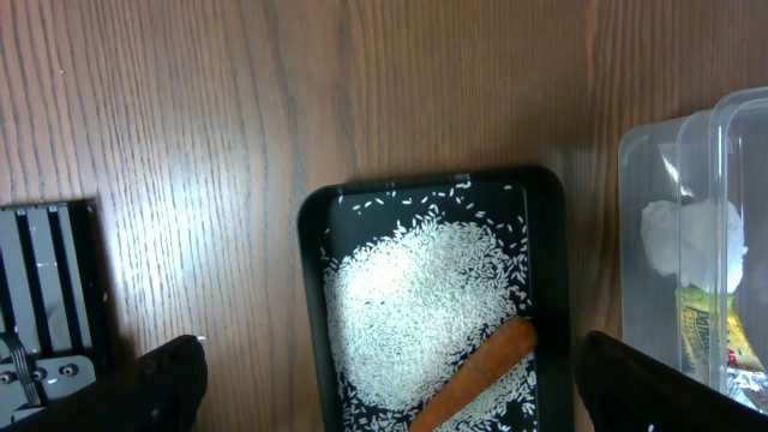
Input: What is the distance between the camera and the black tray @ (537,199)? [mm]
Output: 304mm
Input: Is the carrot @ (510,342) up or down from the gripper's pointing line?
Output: down
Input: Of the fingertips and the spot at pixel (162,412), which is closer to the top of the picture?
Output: the fingertips
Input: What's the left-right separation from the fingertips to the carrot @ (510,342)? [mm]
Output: right 96mm
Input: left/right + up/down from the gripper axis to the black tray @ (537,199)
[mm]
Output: right 117mm / down 50mm
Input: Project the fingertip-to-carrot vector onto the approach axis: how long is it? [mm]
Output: 157mm
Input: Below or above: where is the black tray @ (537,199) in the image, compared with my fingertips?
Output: above
